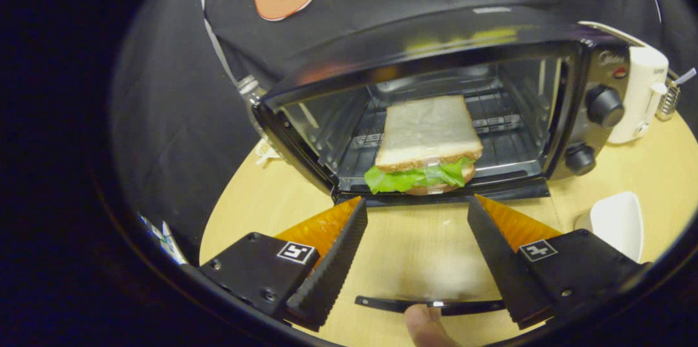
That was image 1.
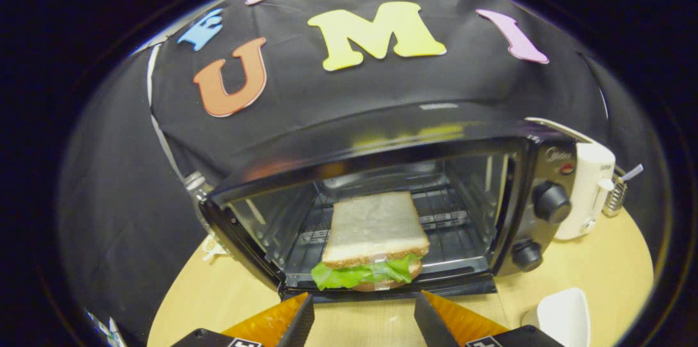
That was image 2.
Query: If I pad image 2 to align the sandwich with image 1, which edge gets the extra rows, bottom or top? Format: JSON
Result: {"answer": "bottom"}
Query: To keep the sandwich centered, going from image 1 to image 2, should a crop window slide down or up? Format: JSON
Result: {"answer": "down"}
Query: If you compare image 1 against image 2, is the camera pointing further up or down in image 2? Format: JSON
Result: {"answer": "up"}
